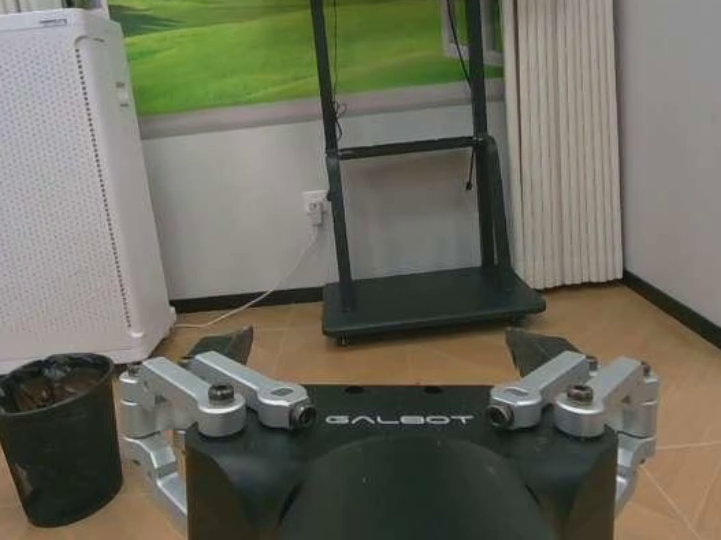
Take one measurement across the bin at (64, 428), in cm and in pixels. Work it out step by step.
Real span ~ 32.9 cm
Opposite edges: (37, 360), (98, 509)
Apparent span = sqrt((98 - 37)**2 + (509 - 360)**2) = 161 px
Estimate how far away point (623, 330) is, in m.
1.594
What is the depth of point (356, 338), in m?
1.732
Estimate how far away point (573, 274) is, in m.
1.903
